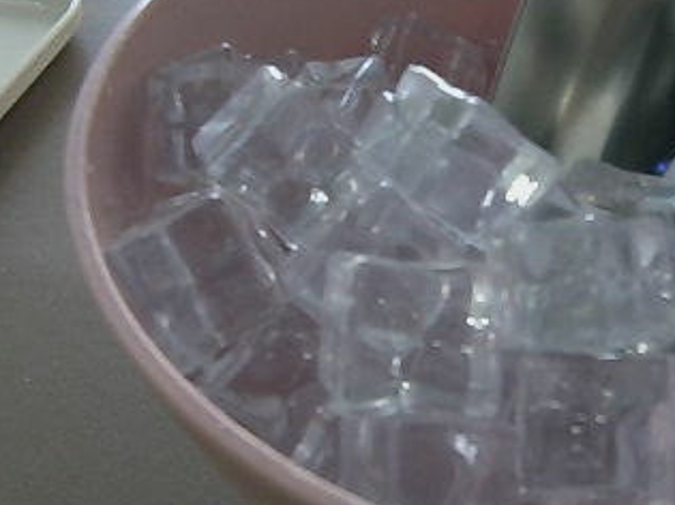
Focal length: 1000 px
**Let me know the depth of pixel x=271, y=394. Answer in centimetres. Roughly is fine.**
~18 centimetres

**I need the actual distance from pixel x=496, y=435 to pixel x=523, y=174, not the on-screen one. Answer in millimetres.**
~59 millimetres

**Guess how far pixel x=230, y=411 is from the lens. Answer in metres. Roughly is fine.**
~0.18 metres

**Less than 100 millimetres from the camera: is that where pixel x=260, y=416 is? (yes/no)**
No

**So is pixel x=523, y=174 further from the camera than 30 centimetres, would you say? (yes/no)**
No

